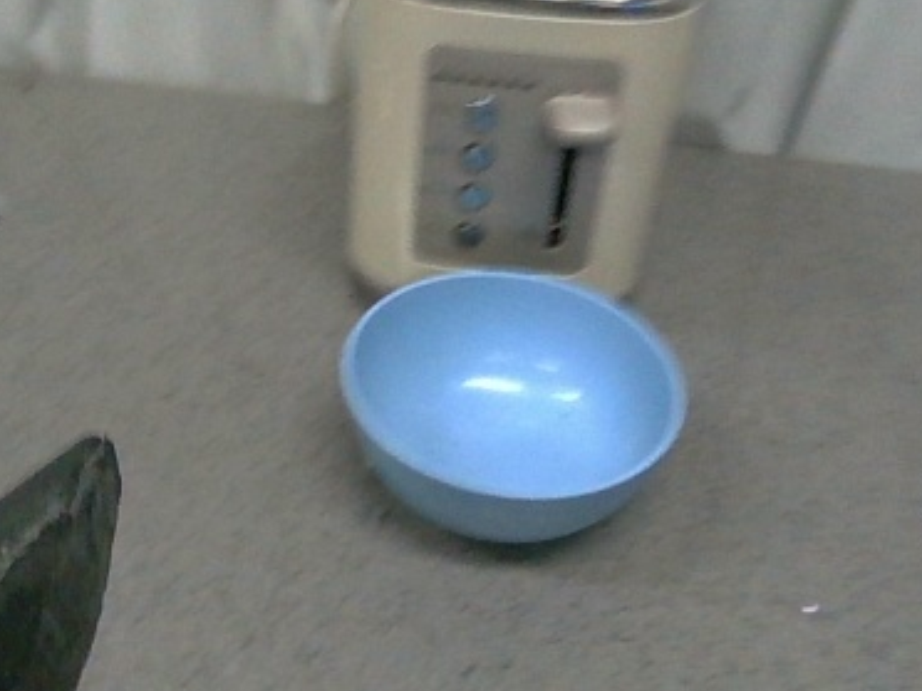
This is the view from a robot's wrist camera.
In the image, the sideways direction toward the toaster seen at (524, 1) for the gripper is right.
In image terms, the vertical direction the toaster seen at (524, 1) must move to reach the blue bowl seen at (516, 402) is down.
